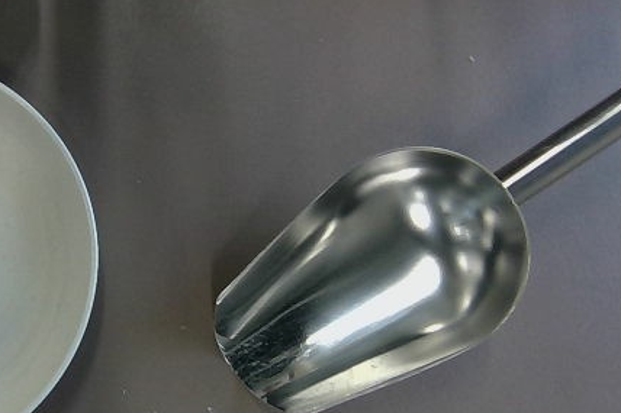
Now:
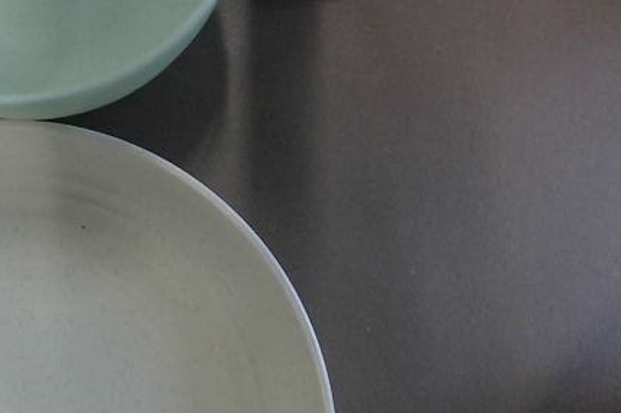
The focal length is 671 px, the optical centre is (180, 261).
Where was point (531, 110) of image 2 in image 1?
[249, 26]
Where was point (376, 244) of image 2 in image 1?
[142, 124]
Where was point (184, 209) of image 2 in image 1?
[4, 105]
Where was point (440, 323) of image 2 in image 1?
[185, 175]
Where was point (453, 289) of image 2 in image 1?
[194, 151]
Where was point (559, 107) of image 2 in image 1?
[269, 23]
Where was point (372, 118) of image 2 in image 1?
[138, 37]
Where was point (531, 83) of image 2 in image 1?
[250, 6]
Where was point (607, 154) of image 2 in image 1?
[302, 53]
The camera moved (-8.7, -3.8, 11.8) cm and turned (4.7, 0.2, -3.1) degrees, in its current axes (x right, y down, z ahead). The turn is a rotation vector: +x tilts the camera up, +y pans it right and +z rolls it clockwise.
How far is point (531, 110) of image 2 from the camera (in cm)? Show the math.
In image 1: (249, 26)
Lens distortion: small
Without the rotation = (249, 26) rotated by (-4.7, -0.2, 3.1) degrees = (256, 90)
Parallax in x = 256 − 531 = -275 px
Pixels from centre = 256 − 180 = 76 px
Depth = (focal length × move right − pixels from centre × move ahead) / parallax = (671 × (-8.7) − 76 × 11.8) / (-275) = (-5837.7 − 896.8) / (-275) = -6734.5 / (-275) = 24.5 cm
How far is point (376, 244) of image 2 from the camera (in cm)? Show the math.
In image 1: (142, 124)
Lens distortion: small
Without the rotation = (142, 124) rotated by (-4.7, -0.2, 3.1) degrees = (146, 179)
Parallax in x = 146 − 376 = -230 px
Pixels from centre = 146 − 180 = -34 px
Depth = (focal length × move right − pixels from centre × move ahead) / parallax = (671 × (-8.7) − (-34) × 11.8) / (-230) = (-5837.7 − (-401.2)) / (-230) = -5436.5 / (-230) = 23.6 cm
